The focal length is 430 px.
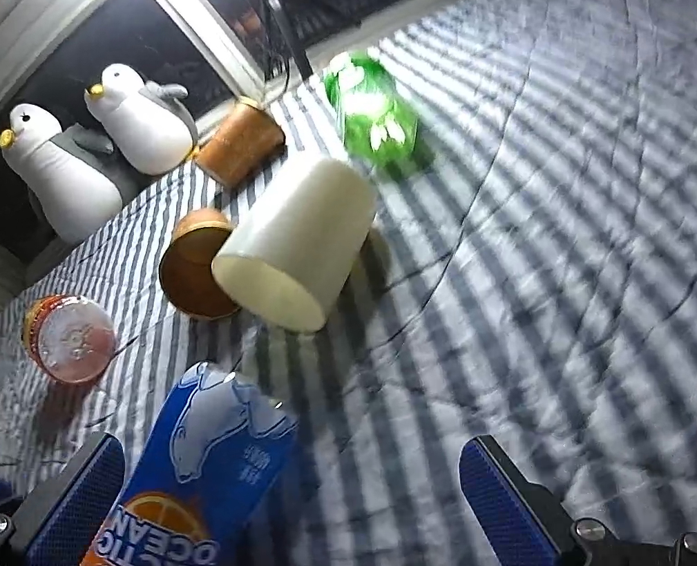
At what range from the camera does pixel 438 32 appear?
1.565 ft

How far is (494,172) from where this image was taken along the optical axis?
0.909 ft

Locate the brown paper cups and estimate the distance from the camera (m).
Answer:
(198, 272), 0.298 m

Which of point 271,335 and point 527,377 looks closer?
point 527,377

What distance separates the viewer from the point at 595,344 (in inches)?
6.89

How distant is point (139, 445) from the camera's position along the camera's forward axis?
26.9cm

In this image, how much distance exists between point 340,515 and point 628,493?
132 millimetres

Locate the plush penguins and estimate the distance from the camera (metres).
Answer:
(95,148), 0.596 metres

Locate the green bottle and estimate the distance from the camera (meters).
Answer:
(374,113), 0.312 meters

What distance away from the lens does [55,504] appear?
68 millimetres

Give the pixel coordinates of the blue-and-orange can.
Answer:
[185,500]

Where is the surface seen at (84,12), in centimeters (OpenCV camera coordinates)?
(-40.7, -46.2, 49.4)

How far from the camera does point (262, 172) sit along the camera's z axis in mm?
443

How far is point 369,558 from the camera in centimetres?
16.0

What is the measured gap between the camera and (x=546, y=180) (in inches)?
9.85

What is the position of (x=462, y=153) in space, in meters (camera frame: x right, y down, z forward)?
(0.088, -0.098, 0.305)

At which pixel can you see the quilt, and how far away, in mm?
(633, 251), 191 mm

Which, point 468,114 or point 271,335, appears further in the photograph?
point 468,114

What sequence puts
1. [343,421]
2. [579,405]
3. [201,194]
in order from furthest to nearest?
[201,194] > [343,421] > [579,405]

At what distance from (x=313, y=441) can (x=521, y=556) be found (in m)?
0.152

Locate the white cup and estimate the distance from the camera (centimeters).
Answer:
(295, 246), 22.8 centimeters

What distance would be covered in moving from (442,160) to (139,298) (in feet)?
1.063

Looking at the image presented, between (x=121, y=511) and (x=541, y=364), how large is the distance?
0.204 m
